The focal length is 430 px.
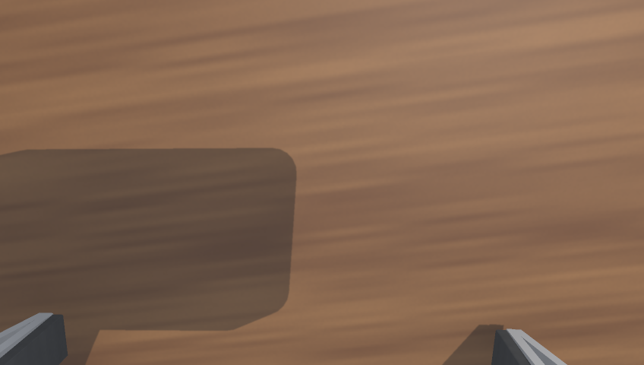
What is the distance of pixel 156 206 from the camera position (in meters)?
0.096

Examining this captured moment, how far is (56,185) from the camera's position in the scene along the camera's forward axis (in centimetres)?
9.6

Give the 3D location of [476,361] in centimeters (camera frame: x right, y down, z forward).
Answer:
(3.7, 4.3, 10.3)

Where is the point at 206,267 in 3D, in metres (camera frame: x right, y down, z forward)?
(-0.027, 0.020, 0.100)

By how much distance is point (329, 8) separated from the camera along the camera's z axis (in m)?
0.085

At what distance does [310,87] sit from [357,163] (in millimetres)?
19

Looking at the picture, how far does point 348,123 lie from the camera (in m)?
0.091

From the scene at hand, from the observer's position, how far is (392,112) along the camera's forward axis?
3.53 inches

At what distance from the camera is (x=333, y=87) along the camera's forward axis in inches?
3.50

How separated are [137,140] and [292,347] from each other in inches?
2.34

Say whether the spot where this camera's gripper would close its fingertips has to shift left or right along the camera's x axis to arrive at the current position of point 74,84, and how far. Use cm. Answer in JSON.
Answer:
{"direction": "left", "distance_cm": 4.2}

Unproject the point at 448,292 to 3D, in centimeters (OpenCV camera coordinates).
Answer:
(2.9, 2.5, 9.9)

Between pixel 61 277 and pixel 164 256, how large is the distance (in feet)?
0.084

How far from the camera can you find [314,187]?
3.71 inches

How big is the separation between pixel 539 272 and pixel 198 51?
8.8cm

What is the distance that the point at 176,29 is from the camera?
8.7 cm

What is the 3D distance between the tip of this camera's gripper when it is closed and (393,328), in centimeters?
2.7

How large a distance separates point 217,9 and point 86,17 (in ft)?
0.088

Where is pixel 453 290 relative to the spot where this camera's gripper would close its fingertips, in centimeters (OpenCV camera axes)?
(4.0, -1.1, 0.2)

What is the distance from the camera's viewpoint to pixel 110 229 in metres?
0.098

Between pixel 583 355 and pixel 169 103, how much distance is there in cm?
11.0
